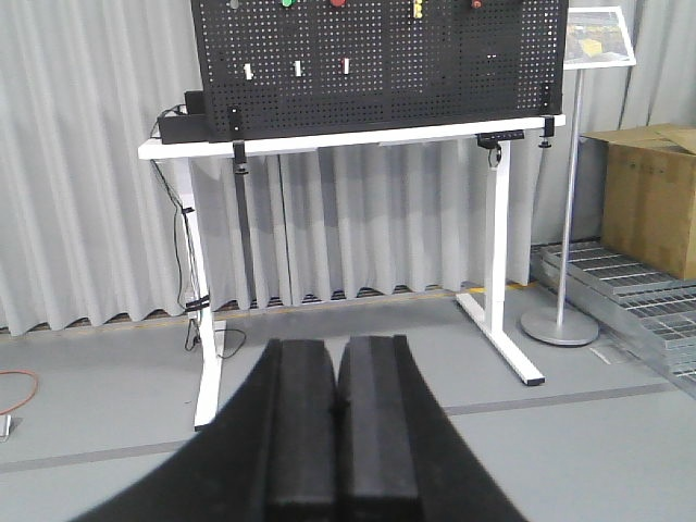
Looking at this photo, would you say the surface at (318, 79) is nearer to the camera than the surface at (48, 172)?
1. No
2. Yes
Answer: 2. Yes
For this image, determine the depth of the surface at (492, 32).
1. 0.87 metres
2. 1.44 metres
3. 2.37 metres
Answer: 2. 1.44 metres
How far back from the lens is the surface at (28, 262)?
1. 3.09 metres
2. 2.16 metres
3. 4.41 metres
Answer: 2. 2.16 metres
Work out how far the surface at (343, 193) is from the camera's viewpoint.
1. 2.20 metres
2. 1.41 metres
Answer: 1. 2.20 metres
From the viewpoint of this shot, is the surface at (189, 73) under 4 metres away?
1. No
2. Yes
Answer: 2. Yes
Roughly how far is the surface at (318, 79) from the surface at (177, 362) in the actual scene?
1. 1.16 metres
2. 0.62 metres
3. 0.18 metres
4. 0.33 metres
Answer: 1. 1.16 metres
